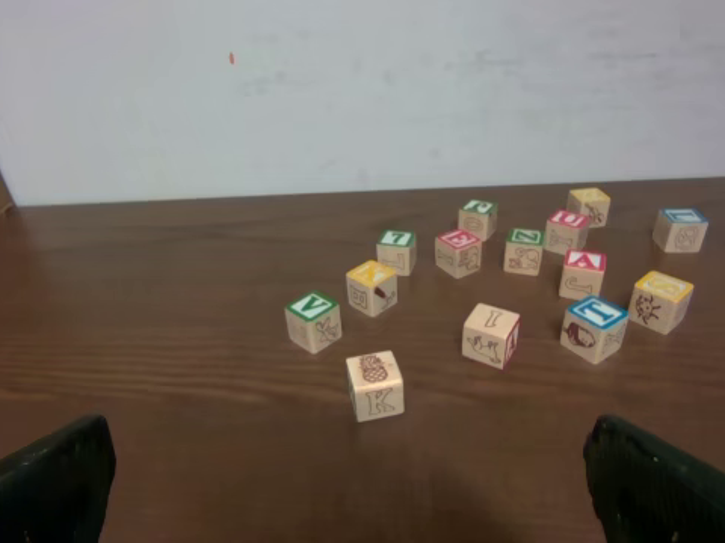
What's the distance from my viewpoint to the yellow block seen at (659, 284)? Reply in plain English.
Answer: It's roughly 35.2 cm from the lens.
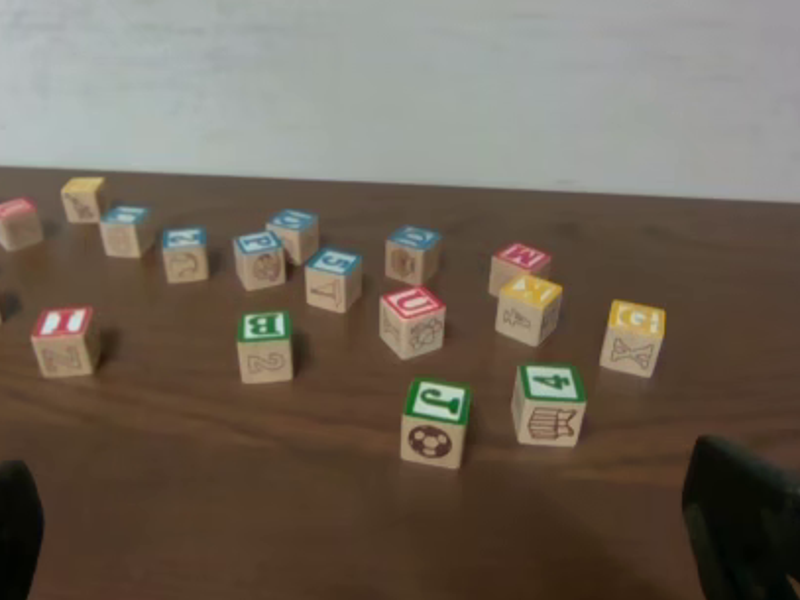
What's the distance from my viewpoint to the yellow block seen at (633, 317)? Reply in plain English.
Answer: It's roughly 37.4 cm from the lens.
